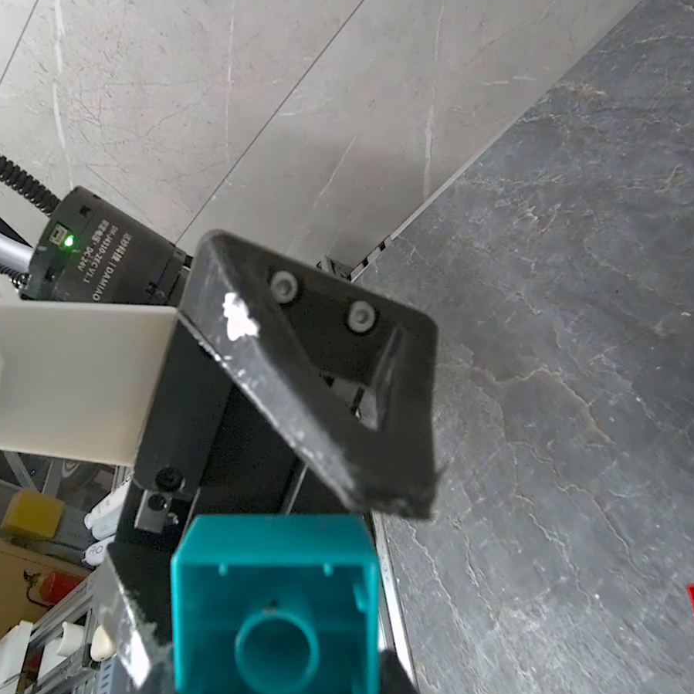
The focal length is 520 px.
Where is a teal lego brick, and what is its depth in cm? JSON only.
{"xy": [275, 580], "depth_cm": 7.7}
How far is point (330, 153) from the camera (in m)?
0.639
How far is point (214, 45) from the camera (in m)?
0.553
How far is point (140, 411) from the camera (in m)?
0.146
